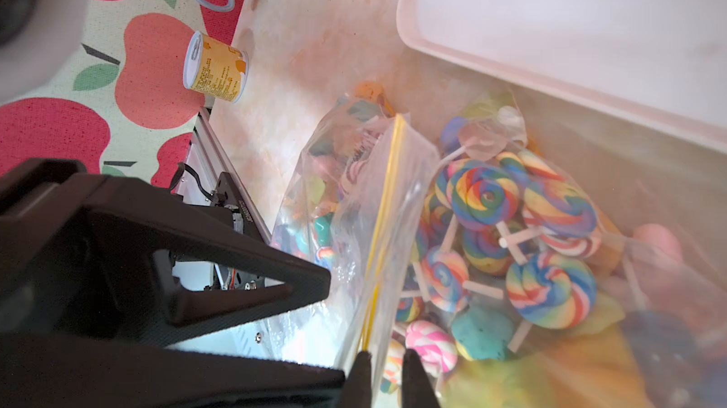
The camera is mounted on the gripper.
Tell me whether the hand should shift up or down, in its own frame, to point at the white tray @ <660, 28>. To aim directly at the white tray @ <660, 28>, the end effector must shift, in its own frame, up.
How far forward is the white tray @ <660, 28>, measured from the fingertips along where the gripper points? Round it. 8 cm more.
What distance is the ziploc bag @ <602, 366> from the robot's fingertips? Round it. The fingertips are 7 cm from the ziploc bag @ <602, 366>.
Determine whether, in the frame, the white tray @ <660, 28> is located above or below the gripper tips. The white tray @ <660, 28> appears above the gripper tips in the frame.
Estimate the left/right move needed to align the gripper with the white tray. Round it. Should be 12 cm to the right.
